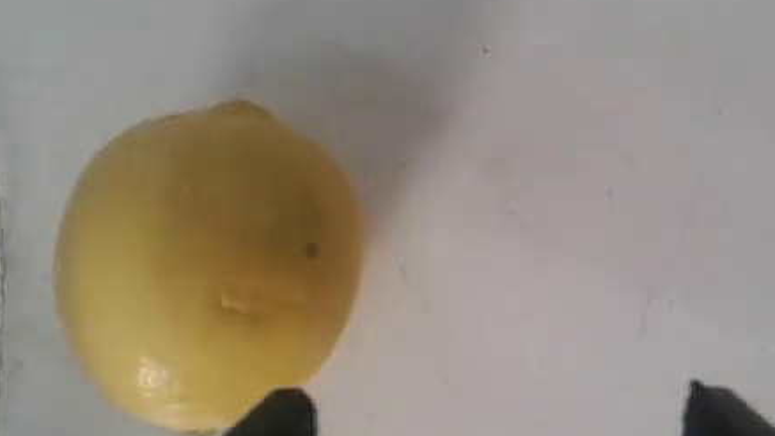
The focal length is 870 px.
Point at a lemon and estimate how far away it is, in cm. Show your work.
Pixel: (213, 234)
Endpoints: (71, 340), (348, 179)
Size in the image = √((348 − 71)² + (340 − 179)²) = 320 px
Real size ≈ 5.9 cm
Depth = focal length × real size / size in the image = 870 × 5.9 / 320 = 16.0 cm
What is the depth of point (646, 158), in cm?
19.8
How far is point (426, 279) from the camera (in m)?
0.20
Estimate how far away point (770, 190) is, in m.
0.19
